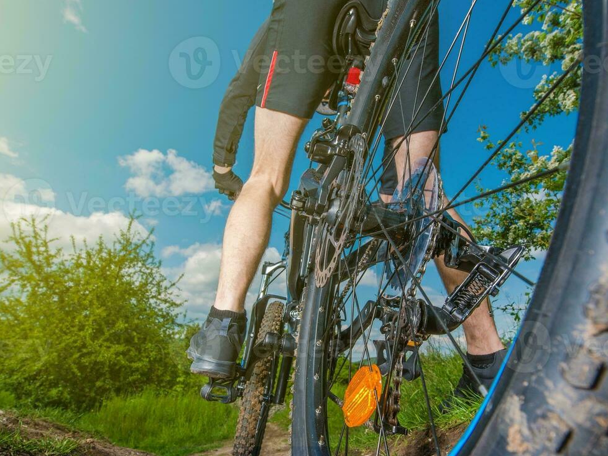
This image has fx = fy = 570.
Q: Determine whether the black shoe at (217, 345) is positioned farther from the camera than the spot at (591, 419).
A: yes
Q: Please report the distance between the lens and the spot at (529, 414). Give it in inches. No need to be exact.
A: 20in
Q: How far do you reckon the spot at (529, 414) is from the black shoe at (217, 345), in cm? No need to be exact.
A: 70cm
